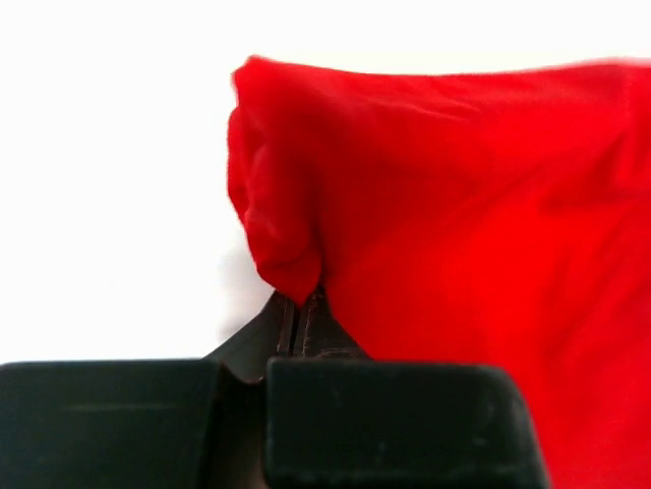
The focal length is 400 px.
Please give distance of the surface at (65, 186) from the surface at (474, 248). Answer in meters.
0.20 meters
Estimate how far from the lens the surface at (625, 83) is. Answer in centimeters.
17 centimeters
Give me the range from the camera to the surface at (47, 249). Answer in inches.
8 inches
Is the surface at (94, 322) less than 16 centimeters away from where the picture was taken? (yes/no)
No
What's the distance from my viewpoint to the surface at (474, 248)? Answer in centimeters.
17 centimeters
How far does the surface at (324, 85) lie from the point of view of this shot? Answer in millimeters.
152 millimeters
